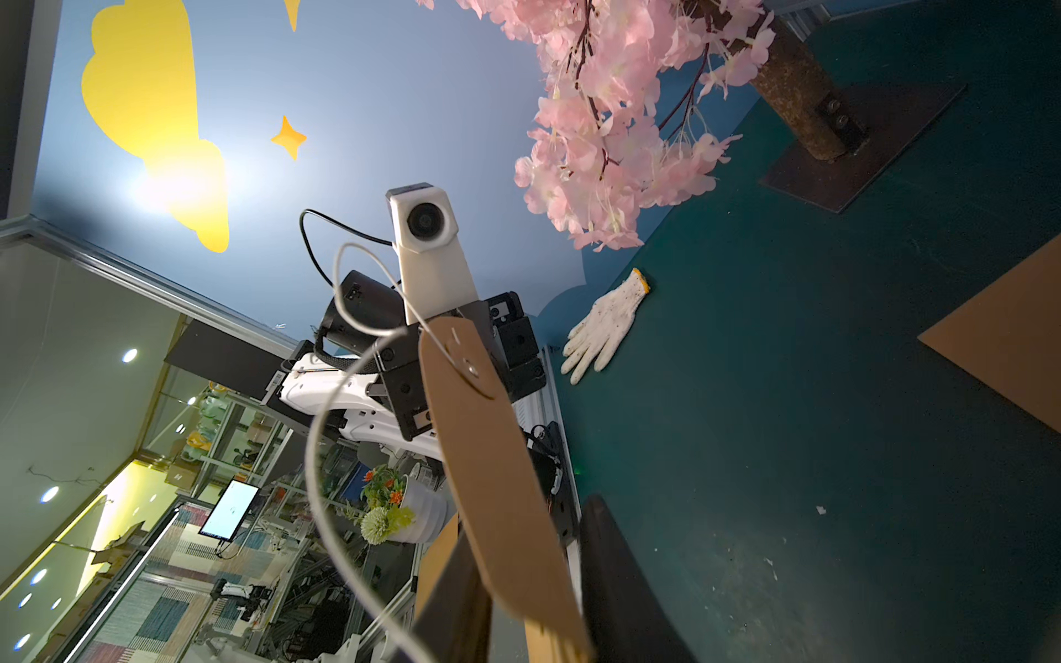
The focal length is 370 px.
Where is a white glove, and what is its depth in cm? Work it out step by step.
Position in the image: (594, 337)
Endpoints: (568, 372), (645, 280)
Size in the image = √((645 - 568)² + (372 - 280)²) = 120 px
Actual size ≈ 22.2 cm
Depth = focal length × actual size / size in the image = 370 × 22.2 / 120 = 68.5 cm
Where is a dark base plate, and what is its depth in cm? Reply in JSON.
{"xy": [897, 111], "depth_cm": 41.1}
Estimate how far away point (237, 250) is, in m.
0.721
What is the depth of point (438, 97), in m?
0.639
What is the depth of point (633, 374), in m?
0.576
